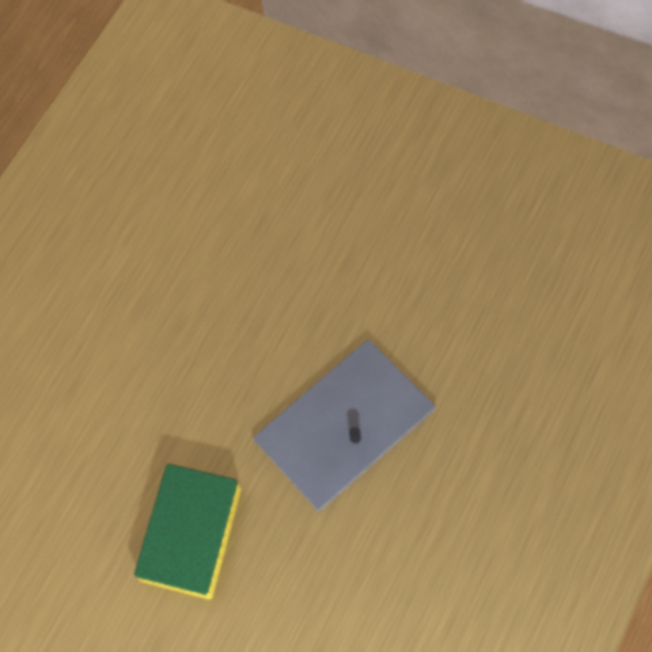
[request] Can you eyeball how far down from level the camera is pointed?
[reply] 67°.
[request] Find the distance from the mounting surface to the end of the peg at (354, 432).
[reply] 0.6 in.
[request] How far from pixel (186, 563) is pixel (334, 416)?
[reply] 6.2 in.
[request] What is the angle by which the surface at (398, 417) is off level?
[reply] 0°.
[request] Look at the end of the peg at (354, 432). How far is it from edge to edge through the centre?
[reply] 0.3 in.
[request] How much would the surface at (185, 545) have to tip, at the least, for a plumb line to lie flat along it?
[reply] 90°.
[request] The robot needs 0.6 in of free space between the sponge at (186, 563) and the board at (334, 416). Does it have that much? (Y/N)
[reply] Y.
